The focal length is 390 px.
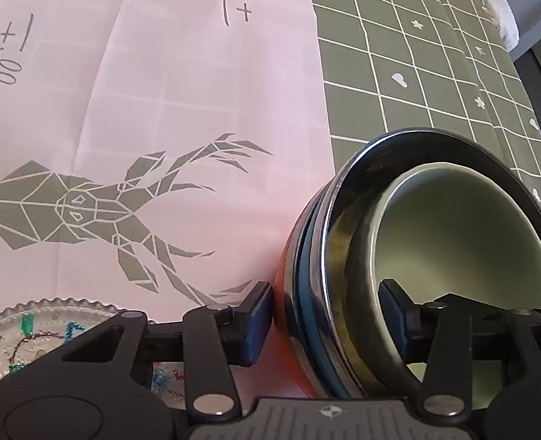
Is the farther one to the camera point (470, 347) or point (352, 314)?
point (352, 314)

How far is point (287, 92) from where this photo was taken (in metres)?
0.25

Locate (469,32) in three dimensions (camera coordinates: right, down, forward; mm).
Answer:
(234, -225, 387)

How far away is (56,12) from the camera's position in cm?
21.7

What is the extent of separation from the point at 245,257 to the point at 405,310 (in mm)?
109

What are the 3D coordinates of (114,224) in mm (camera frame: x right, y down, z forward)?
(-79, 3, 187)

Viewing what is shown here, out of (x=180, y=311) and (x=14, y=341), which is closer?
(x=14, y=341)

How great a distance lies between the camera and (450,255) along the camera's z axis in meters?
0.17

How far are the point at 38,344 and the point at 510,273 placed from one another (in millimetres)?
208

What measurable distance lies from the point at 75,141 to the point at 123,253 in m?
0.07

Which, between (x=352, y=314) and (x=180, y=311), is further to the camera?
(x=180, y=311)

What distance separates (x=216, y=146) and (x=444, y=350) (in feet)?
0.58

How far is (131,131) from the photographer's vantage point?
0.679 feet

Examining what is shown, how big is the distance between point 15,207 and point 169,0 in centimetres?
18.3

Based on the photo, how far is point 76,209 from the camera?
0.18 m

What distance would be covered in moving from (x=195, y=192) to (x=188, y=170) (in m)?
0.01

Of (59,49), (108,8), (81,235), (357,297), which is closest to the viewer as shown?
(357,297)

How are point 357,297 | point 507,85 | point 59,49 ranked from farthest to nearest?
point 507,85 > point 59,49 > point 357,297

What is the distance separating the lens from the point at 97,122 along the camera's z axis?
0.664 ft

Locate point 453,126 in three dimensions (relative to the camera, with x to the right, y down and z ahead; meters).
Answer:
(0.156, -0.079, 0.303)

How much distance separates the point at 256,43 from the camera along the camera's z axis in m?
0.26

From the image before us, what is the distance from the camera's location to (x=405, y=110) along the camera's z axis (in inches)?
11.34

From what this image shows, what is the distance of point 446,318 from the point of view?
91 mm
